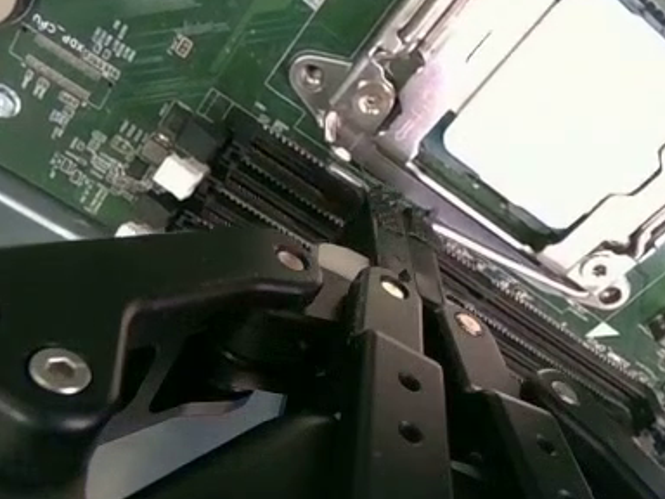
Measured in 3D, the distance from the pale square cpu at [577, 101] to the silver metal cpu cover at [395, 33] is 3.9cm.
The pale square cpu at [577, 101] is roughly 4.3cm across.
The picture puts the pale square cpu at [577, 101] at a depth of 13.9cm.
